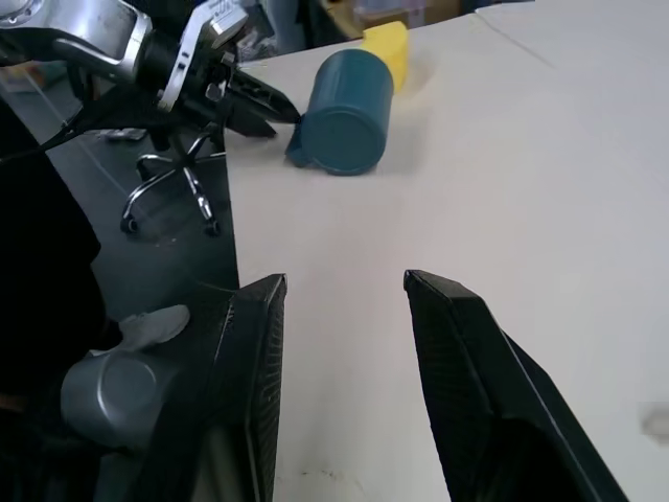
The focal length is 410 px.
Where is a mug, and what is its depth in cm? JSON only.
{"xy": [345, 111], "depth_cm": 32.8}
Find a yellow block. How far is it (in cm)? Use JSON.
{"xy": [388, 43], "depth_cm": 44.9}
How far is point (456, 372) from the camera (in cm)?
6.6
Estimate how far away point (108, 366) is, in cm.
38.8
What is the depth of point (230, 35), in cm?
34.0
